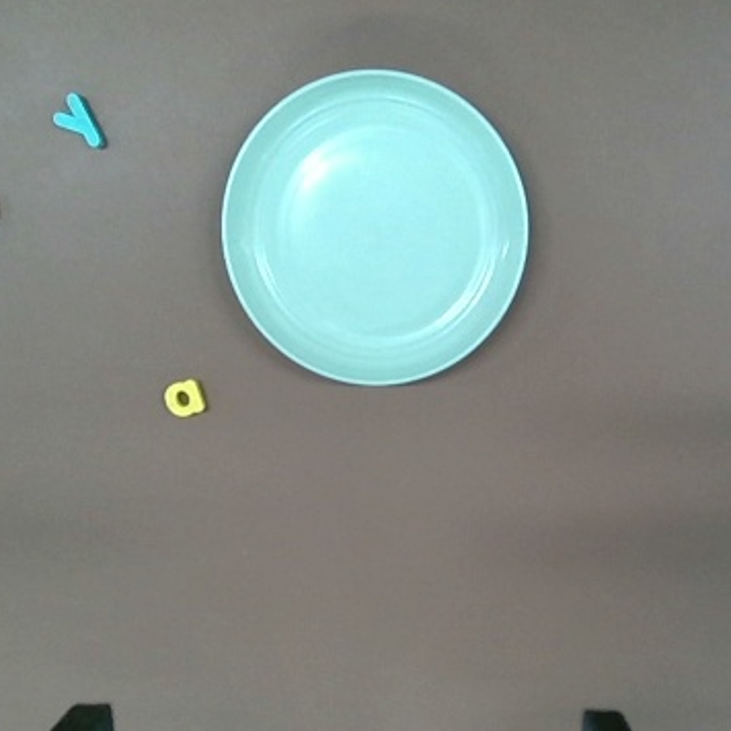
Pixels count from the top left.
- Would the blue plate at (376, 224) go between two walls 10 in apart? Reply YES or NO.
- YES
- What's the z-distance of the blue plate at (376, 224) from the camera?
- Approximately 20.9 in.
